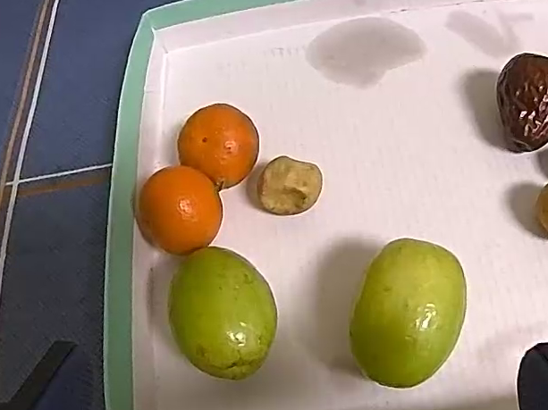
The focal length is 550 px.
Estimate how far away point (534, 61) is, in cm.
22.3
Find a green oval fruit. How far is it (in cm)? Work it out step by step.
Pixel: (223, 313)
Endpoints: (222, 248), (222, 379)
Size in the image = 379 - 248 = 131 px
Physical size ~ 4.7 cm
Distance from the camera = focal length * physical size / size in the image = 550 * 4.7 / 131 = 19.7 cm
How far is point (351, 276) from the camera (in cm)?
21.7
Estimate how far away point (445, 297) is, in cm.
17.6
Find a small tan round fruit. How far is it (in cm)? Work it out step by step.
Pixel: (290, 186)
Endpoints: (255, 184), (321, 189)
Size in the image = sqrt((321 - 255)**2 + (189 - 184)**2) = 66 px
Physical size ~ 2.7 cm
Distance from the camera = focal length * physical size / size in the image = 550 * 2.7 / 66 = 22.5 cm
